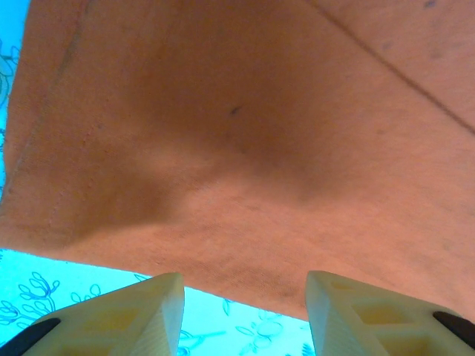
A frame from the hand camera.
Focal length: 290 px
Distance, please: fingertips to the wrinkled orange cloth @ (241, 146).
1.9 inches
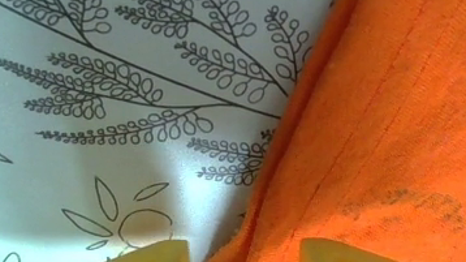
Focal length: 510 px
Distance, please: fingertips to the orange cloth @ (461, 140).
1.9 inches
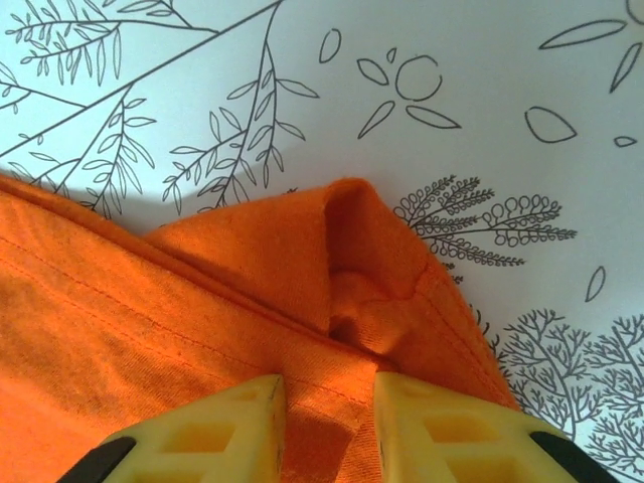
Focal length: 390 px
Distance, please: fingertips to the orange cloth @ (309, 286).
1.1 inches
